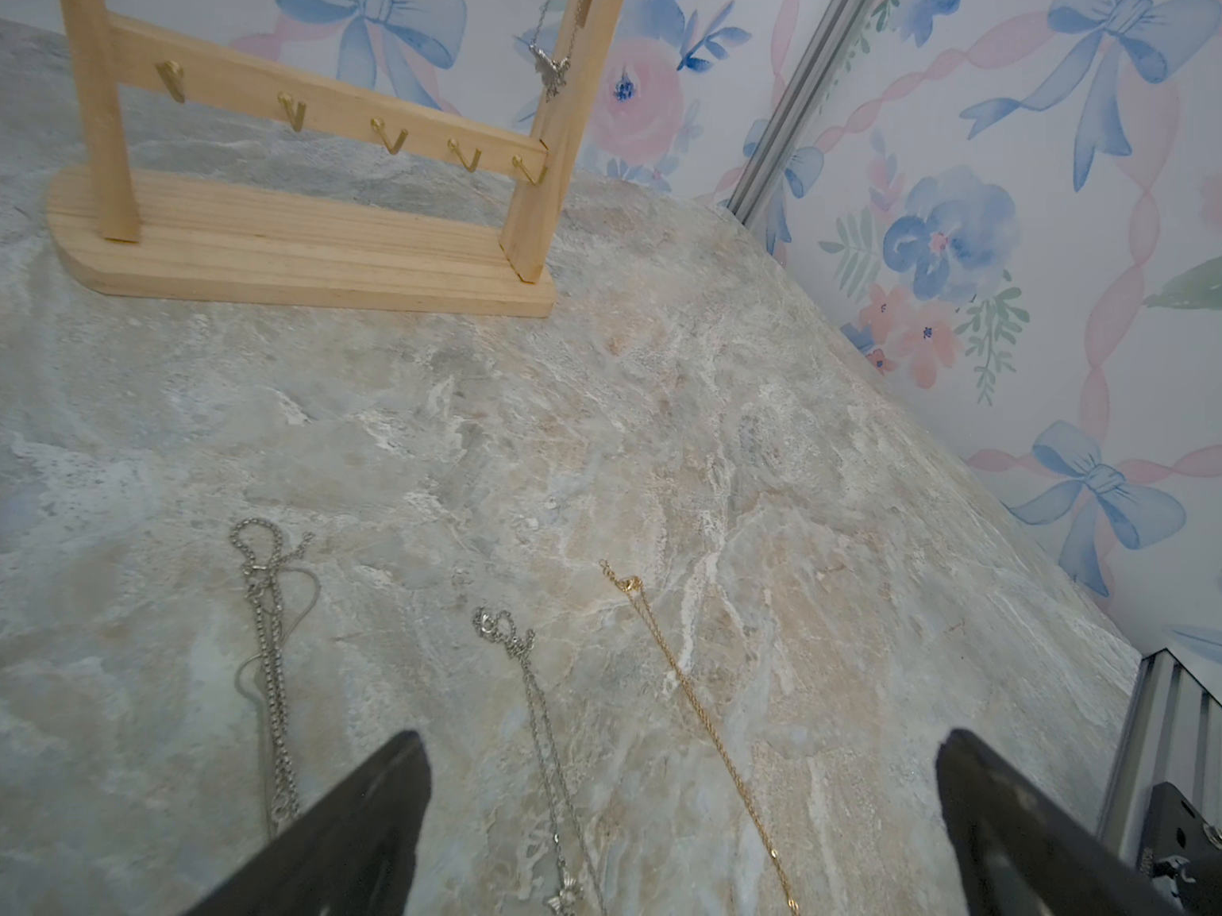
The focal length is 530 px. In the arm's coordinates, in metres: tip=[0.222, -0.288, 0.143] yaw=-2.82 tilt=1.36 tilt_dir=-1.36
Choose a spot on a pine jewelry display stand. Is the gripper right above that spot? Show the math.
Pine jewelry display stand: at (150, 232)
Where the gripper would land: (502, 914)
Gap right in the picture ≈ -0.238 m
Gap up in the picture ≈ 0.224 m
Picture right, in the arm's axes = (cos(yaw), sin(yaw)) = (cos(-2.82), sin(-2.82)) = (-0.949, -0.316)
Picture up, in the arm's axes = (-sin(yaw), cos(yaw)) = (0.316, -0.949)
Move = gap right × picture right + gap up × picture up = -0.238 × (-0.949, -0.316) + 0.224 × (0.316, -0.949) = (0.297, -0.137) m
Goal = tip + move = (0.222, -0.288) + (0.297, -0.137) = (0.519, -0.425) m
Distance to move = √(0.297² + (-0.137)²) = 0.327 m
Lined up (within 0.02 m)? 0.327 ≥ 0.02, so no
